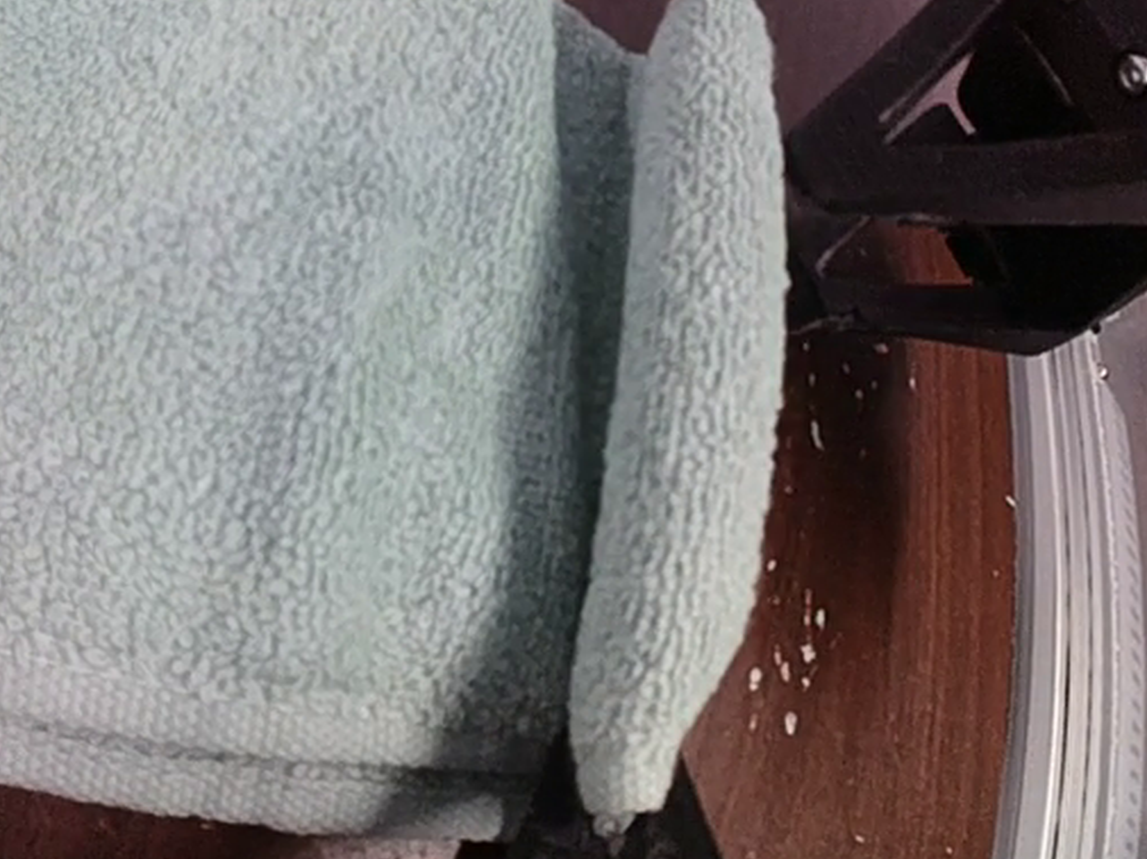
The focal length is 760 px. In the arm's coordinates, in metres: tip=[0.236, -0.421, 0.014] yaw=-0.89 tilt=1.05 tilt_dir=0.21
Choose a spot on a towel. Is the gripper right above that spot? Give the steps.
Towel: at (323, 332)
Where the gripper would land: (616, 761)
Error right in the picture ≈ -0.048 m
Error up in the picture ≈ 0.046 m
Picture right, in the arm's axes = (cos(yaw), sin(yaw)) = (cos(-0.89), sin(-0.89)) = (0.629, -0.777)
Picture up, in the arm's axes = (-sin(yaw), cos(yaw)) = (0.777, 0.629)
Move = error right * picture right + error up * picture up = -0.048 * (0.629, -0.777) + 0.046 * (0.777, 0.629) = (0.006, 0.066) m
Target = tip + move = (0.236, -0.421) + (0.006, 0.066) = (0.242, -0.355) m
Distance to move = sqrt(0.006^2 + 0.066^2) = 0.066 m
Lined up (within 0.02 m)? 0.066 >= 0.02, so no
